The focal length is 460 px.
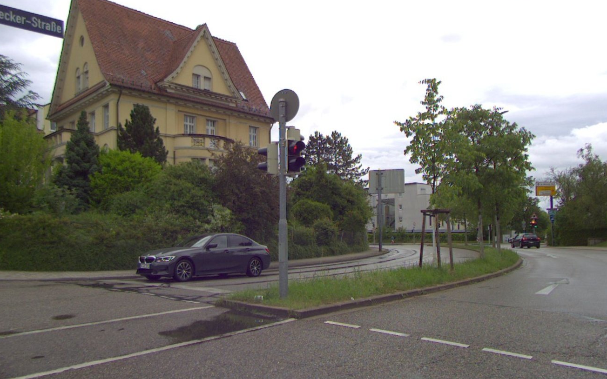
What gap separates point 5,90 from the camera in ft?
96.8

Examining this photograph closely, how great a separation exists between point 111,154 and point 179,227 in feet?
21.2

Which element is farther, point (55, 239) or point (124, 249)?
point (124, 249)

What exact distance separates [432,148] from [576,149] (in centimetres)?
4690

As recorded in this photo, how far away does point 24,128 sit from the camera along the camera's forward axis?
61.7ft

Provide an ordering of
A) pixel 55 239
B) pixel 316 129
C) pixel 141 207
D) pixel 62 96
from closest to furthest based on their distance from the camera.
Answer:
1. pixel 55 239
2. pixel 141 207
3. pixel 62 96
4. pixel 316 129

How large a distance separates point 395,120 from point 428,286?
4971mm

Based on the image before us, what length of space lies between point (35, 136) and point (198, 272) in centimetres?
1041

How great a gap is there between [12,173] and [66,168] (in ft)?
10.5

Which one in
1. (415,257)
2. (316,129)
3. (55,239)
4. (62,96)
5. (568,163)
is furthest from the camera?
(316,129)

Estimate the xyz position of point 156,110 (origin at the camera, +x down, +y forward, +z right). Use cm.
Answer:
(-517, 3061, -1002)

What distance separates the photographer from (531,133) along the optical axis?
16499mm

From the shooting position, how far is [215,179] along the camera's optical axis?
23.2 meters

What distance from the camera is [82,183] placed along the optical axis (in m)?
22.5

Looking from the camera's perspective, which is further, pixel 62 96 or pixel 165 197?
pixel 62 96

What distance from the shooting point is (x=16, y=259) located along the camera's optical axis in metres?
14.0

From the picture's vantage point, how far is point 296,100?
27.3ft

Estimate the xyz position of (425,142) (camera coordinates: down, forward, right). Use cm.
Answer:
(-120, 1286, 329)

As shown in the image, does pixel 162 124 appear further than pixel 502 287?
Yes

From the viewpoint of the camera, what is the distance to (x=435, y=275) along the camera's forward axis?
1126cm

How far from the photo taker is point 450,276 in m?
11.7

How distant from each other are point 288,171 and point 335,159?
59282mm

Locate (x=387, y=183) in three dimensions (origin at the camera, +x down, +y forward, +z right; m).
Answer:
(-0.49, 41.98, 7.44)
